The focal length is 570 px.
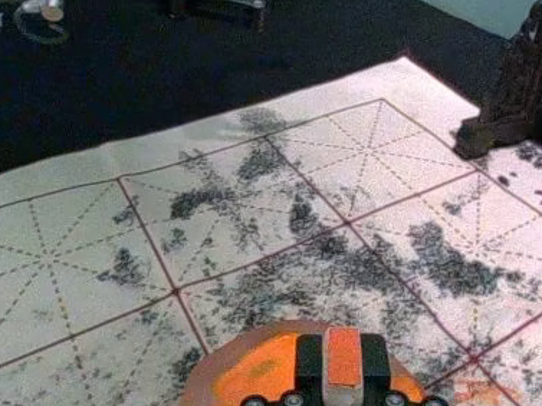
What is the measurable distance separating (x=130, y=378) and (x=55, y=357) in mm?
36

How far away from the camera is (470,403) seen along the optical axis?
22.8 cm

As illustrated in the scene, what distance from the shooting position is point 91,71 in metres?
0.45

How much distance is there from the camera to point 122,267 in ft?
0.96

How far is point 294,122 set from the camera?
39.0cm

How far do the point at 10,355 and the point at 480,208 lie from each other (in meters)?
0.25

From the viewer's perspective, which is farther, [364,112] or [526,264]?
[364,112]

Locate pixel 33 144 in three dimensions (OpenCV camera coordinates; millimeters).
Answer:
(-152, -39, 374)

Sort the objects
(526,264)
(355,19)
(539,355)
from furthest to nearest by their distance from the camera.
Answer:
1. (355,19)
2. (526,264)
3. (539,355)

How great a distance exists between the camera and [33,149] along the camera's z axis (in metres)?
0.37

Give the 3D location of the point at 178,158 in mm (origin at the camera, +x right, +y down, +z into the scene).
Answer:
(-57, -28, 360)

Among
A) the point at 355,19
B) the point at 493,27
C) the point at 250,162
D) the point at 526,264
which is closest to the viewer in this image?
the point at 526,264

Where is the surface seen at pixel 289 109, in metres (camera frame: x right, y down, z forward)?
(0.014, -0.067, 0.401)

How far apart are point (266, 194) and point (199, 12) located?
0.357ft

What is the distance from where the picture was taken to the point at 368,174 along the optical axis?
13.52 inches

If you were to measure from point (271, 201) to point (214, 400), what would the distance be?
0.436 feet

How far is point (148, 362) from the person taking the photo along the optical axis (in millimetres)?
251

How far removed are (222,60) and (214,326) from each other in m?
0.26

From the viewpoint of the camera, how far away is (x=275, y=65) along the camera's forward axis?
454mm

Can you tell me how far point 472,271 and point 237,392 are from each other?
0.13 metres

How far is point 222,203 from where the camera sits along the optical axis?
12.89 inches

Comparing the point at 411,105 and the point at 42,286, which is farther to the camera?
the point at 411,105

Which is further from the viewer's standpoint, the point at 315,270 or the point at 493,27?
the point at 493,27
